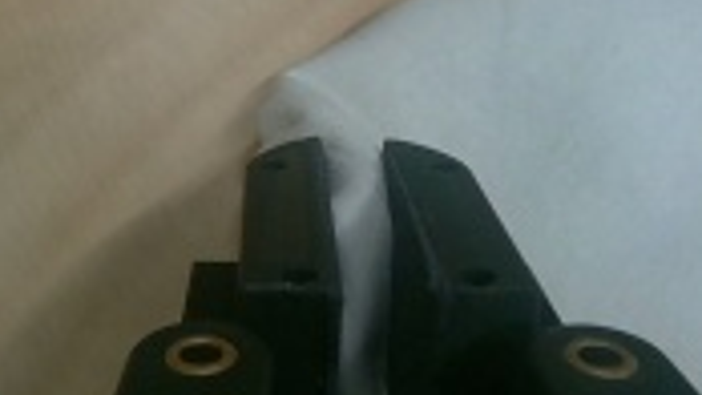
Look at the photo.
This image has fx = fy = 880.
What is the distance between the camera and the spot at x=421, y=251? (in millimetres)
81 mm
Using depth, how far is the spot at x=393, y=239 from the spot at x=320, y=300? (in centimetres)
1.8 cm
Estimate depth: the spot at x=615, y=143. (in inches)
4.7 in
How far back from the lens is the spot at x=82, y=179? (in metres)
0.110 m
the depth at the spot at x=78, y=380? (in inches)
3.9 in
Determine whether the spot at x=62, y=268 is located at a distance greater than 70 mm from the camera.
yes
